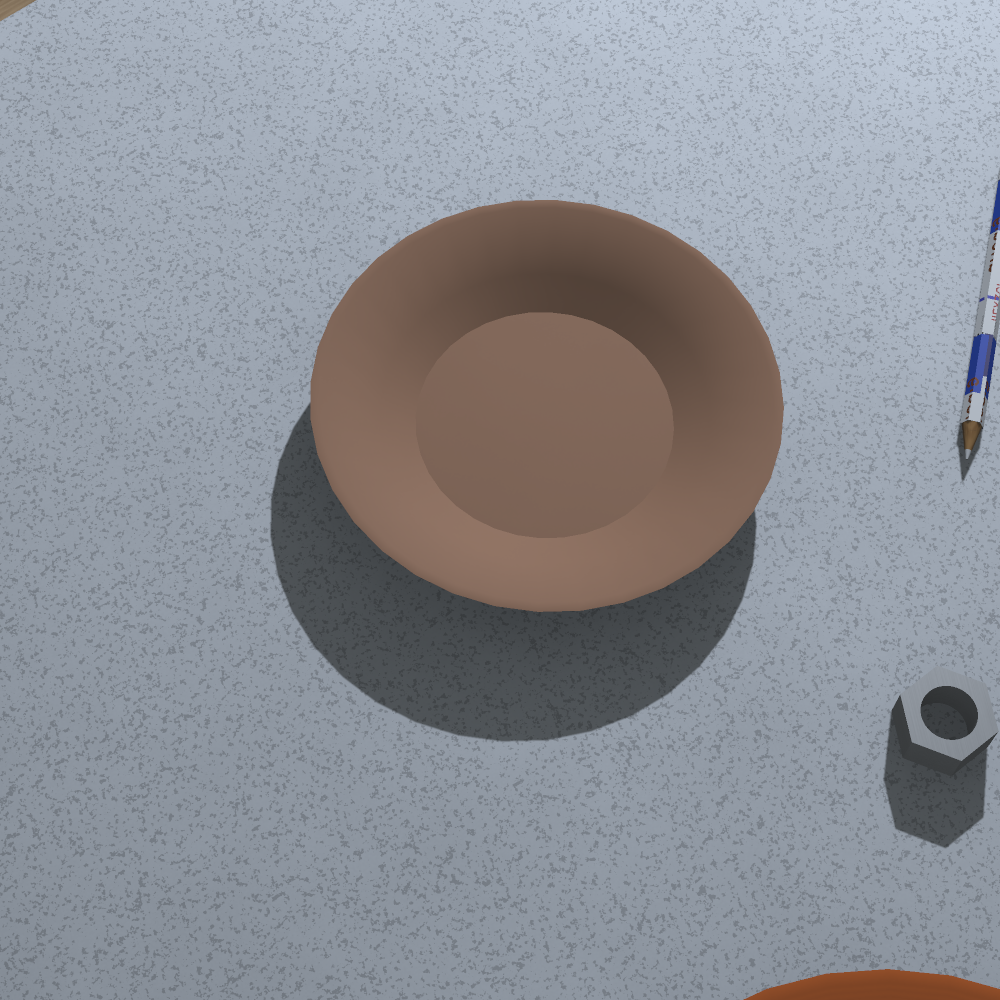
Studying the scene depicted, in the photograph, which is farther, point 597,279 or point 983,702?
point 597,279

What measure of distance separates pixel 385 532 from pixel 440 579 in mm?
23

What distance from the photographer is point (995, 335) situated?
0.658 metres

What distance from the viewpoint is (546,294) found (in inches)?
25.94

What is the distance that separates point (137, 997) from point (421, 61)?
0.333 m

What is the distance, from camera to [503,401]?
64.4 cm

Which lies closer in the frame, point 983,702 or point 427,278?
point 983,702

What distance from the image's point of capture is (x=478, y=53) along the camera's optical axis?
71.1 centimetres

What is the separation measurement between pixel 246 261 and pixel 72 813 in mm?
193

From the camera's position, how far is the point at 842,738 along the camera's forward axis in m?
0.599

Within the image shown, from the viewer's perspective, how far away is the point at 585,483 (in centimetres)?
63.1

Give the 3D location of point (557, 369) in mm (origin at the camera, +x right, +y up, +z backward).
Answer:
(18, 42, -649)

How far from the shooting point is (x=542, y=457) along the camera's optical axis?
635 mm

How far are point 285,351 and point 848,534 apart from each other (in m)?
0.187

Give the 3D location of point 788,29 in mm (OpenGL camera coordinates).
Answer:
(102, 166, -719)

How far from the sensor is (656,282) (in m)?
0.653

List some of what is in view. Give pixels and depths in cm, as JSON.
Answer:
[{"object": "plate", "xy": [546, 405], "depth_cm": 64.3}]

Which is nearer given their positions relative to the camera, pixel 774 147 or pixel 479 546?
pixel 479 546
